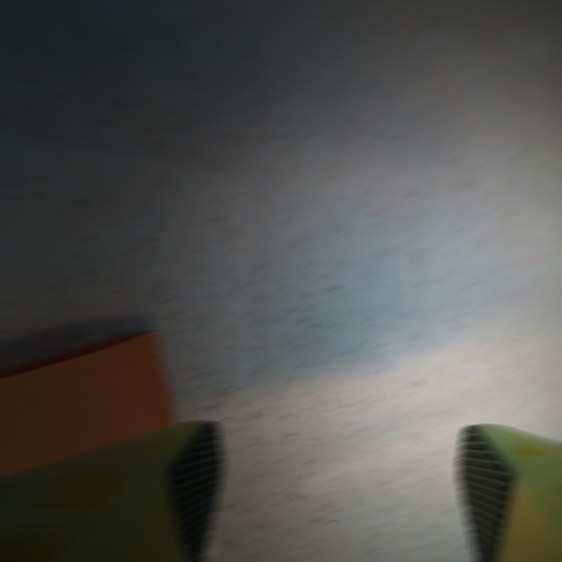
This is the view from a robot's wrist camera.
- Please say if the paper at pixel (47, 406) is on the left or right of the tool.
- left
